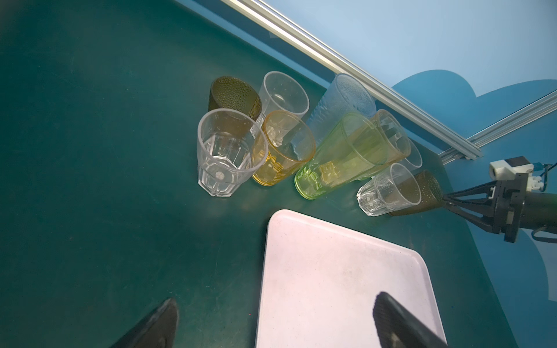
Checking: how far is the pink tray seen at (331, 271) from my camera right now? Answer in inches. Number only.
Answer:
12.5
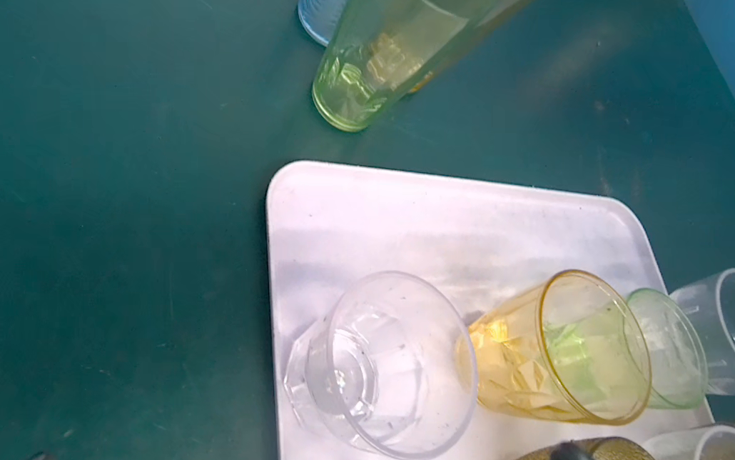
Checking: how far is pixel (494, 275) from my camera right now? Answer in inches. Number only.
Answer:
15.8
